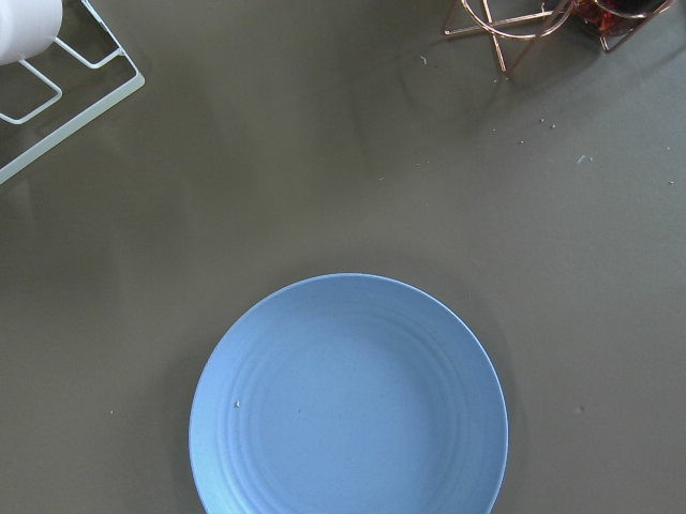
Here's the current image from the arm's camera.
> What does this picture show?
An empty blue plate sits on a dark grey surface, with parts of a white rack and a copper-coloured wire stand at the upper edges.
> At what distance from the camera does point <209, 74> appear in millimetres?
402 mm
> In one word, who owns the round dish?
Unknown
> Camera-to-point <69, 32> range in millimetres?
399 mm
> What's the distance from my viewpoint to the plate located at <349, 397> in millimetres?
378 mm
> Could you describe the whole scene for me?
A round, light blue plate with faint ridges lies on a dark grey surface and is cut off by the bottom of the photo. At the top left is part of a white wire rack with a white object on it, and at the top right is a copper-coloured wire stand with something dark red and glassy in it. A few small crumbs or specks are scattered on the surface.
